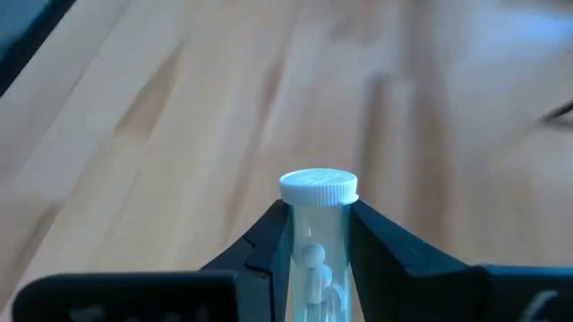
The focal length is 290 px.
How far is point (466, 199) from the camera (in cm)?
25.7
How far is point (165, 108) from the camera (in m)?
0.26
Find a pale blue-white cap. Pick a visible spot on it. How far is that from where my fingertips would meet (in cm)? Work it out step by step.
Where the fingertips would meet: at (320, 209), depth ≈ 10.9 cm
Pale blue-white cap: at (319, 187), depth ≈ 9.2 cm
Ahead = object depth - fingertip depth = 9.2 - 10.9 = -1.7 cm
Right of the fingertips ≈ -0.2 cm
Down from the fingertips ≈ -1.0 cm
Total distance = sqrt(ahead^2 + right^2 + down^2) = sqrt((-1.7)^2 + (-0.2)^2 + (-1.0)^2) = 2.0 cm
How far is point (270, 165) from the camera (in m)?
0.25
